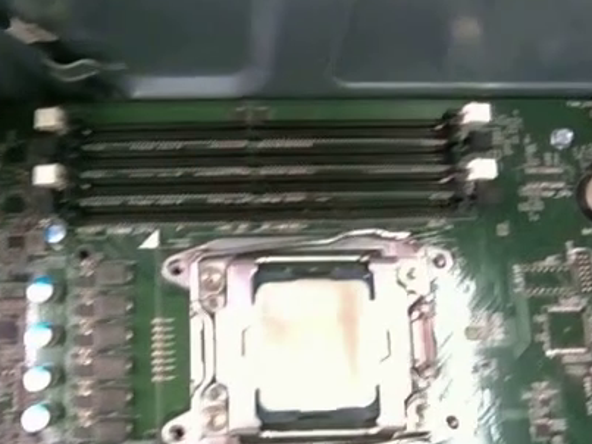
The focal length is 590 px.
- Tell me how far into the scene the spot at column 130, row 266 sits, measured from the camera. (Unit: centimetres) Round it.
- Around 20 centimetres.
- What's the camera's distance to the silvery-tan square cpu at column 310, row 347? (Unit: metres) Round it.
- Around 0.19 metres.
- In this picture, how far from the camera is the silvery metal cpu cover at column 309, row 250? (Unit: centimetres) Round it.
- About 21 centimetres from the camera.
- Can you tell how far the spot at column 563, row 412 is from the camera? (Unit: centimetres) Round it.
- I'd say 21 centimetres.
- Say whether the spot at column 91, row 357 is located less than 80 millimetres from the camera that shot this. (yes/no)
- No.
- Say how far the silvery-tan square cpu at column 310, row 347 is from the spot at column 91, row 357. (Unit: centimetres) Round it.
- Straight line: 7 centimetres.
